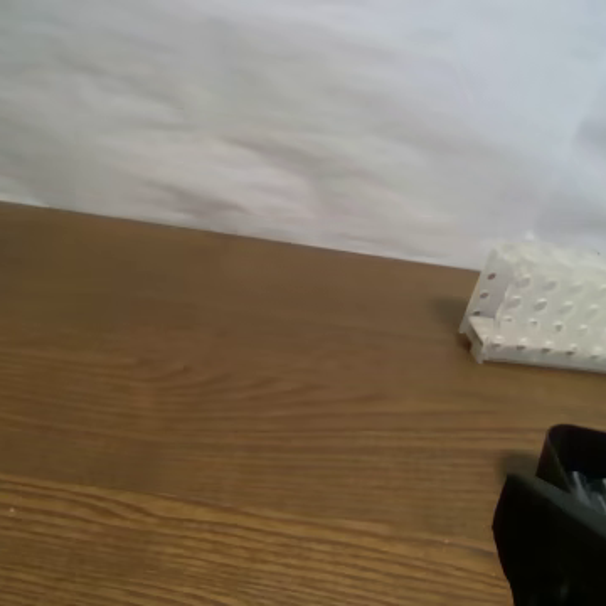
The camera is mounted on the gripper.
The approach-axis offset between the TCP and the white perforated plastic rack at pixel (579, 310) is 328 millimeters.
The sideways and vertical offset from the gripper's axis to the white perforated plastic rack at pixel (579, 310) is 276 millimeters right and 124 millimeters down.
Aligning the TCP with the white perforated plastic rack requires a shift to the right.
